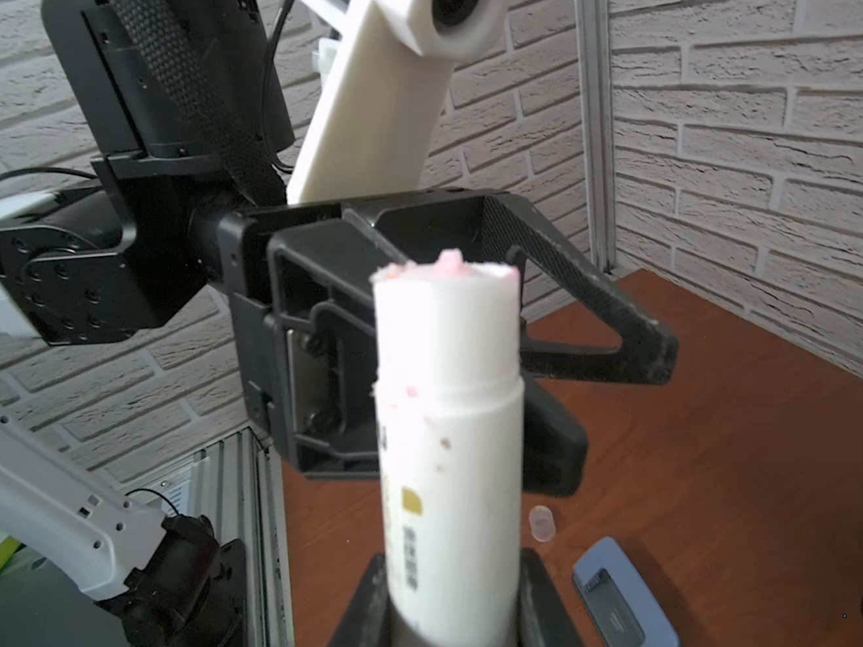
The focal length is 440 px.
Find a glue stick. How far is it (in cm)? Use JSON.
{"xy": [448, 392], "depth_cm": 6.3}
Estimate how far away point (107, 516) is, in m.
0.404
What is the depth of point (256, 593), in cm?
51.4
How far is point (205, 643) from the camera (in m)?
0.457
